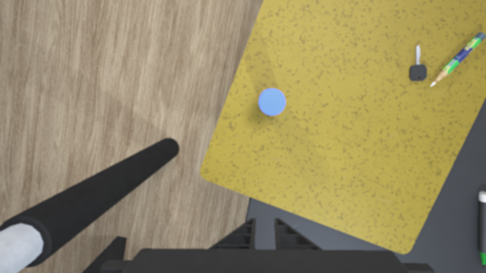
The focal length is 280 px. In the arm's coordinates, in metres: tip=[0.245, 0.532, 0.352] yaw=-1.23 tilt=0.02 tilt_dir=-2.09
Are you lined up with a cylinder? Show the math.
Cylinder: at (272, 101)
Going straight down, the gripper lands at: (262, 136)
Error right in the picture: about 0.013 m
Error up in the picture: about 0.059 m
Picture right, in the arm's axes = (cos(yaw), sin(yaw)) = (cos(-1.23), sin(-1.23)) = (0.334, -0.942)
Picture up, in the arm's axes = (-sin(yaw), cos(yaw)) = (0.942, 0.334)
Move = error right * picture right + error up * picture up = 0.013 * (0.334, -0.942) + 0.059 * (0.942, 0.334) = (0.060, 0.007) m
Goal = tip + move = (0.245, 0.532) + (0.060, 0.007) = (0.305, 0.539) m
Length of the move = sqrt(0.060^2 + 0.007^2) = 0.060 m
Lined up (within 0.02 m)? 0.060 >= 0.02, so no
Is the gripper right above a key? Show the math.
Key: at (418, 68)
Going straight down, the gripper lands at: (262, 136)
Error right in the picture: about 0.240 m
Error up in the picture: about 0.104 m
Picture right, in the arm's axes = (cos(yaw), sin(yaw)) = (cos(-1.23), sin(-1.23)) = (0.334, -0.942)
Picture up, in the arm's axes = (-sin(yaw), cos(yaw)) = (0.942, 0.334)
Move = error right * picture right + error up * picture up = 0.240 * (0.334, -0.942) + 0.104 * (0.942, 0.334) = (0.178, -0.191) m
Goal = tip + move = (0.245, 0.532) + (0.178, -0.191) = (0.423, 0.341) m
Length of the move = sqrt(0.178^2 + (-0.191)^2) = 0.261 m
Lined up (within 0.02 m)? 0.261 >= 0.02, so no
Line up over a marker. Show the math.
Marker: at (460, 56)
Going straight down, the gripper lands at: (262, 136)
Error right in the picture: about 0.296 m
Error up in the picture: about 0.121 m
Picture right, in the arm's axes = (cos(yaw), sin(yaw)) = (cos(-1.23), sin(-1.23)) = (0.334, -0.942)
Picture up, in the arm's axes = (-sin(yaw), cos(yaw)) = (0.942, 0.334)
Move = error right * picture right + error up * picture up = 0.296 * (0.334, -0.942) + 0.121 * (0.942, 0.334) = (0.213, -0.238) m
Goal = tip + move = (0.245, 0.532) + (0.213, -0.238) = (0.458, 0.294) m
Length of the move = sqrt(0.213^2 + (-0.238)^2) = 0.319 m
Lined up before the move (within 0.02 m)? 0.319 >= 0.02, so no
